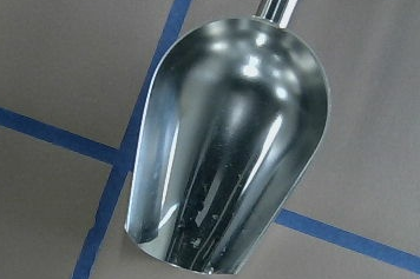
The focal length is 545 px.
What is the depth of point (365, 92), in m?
0.329
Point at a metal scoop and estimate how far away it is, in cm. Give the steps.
Location: (229, 151)
Opposite edges: (161, 62), (328, 98)
Apparent size = √((328 - 161)² + (98 - 62)²) = 171 px
True size ≈ 9.0 cm
Distance = focal length · true size / apparent size = 545 · 9.0 / 171 = 28.7 cm
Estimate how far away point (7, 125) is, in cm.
32.0
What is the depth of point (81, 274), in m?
0.321
